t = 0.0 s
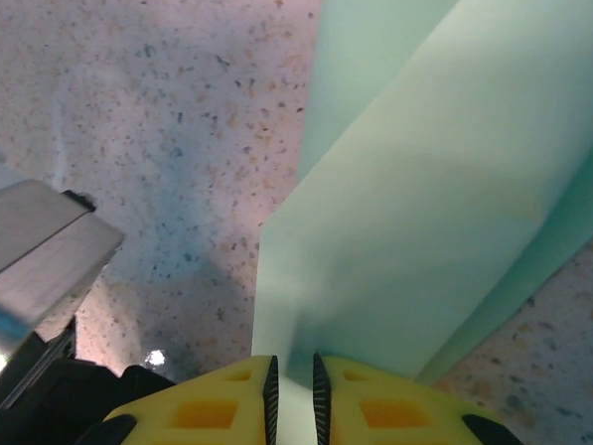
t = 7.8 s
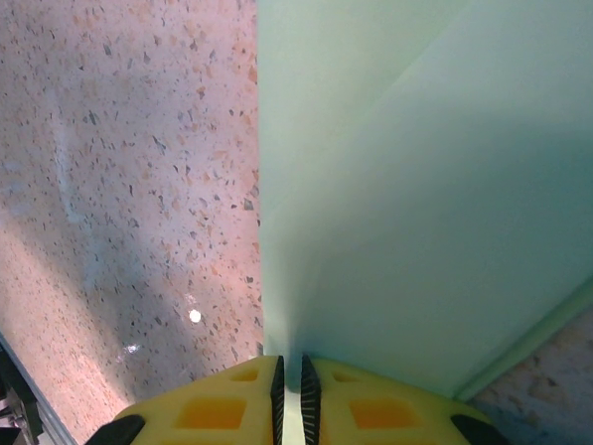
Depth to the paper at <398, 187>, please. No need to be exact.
Roughly 0.07 m.
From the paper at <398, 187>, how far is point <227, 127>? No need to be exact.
Roughly 0.04 m.
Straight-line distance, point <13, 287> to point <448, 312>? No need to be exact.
Roughly 0.33 m.
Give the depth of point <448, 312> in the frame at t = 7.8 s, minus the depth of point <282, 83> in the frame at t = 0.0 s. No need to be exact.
-0.03 m.
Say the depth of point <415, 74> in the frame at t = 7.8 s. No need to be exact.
Roughly 0.06 m.
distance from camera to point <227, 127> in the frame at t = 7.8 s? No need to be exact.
Roughly 0.09 m.
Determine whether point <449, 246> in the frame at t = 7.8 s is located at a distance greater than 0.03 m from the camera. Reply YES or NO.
YES.
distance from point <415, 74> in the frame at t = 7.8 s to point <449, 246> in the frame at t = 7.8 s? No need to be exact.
Roughly 0.03 m.
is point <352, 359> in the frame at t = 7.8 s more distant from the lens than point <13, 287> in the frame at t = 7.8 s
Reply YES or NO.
NO.
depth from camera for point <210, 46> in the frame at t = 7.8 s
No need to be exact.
Roughly 0.09 m.
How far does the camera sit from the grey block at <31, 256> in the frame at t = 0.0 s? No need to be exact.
Roughly 0.07 m.
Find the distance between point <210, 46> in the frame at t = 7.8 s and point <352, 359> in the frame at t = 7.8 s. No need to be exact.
Roughly 0.08 m.
